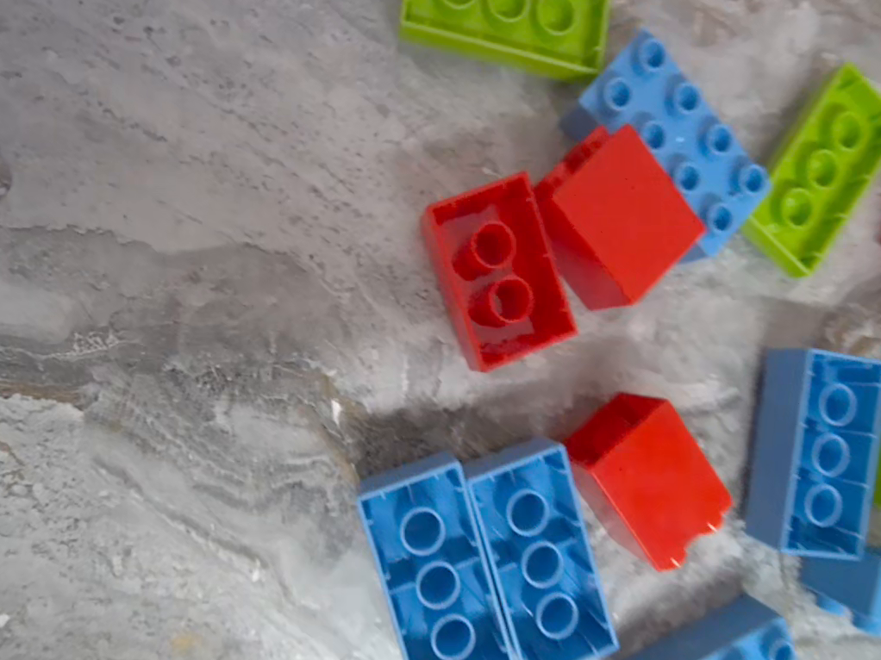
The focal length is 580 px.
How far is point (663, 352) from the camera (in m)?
0.205
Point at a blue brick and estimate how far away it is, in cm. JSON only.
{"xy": [415, 501], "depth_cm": 17.5}
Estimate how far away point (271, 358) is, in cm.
18.1
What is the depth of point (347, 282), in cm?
18.4
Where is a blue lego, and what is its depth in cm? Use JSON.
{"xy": [640, 92], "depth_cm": 17.9}
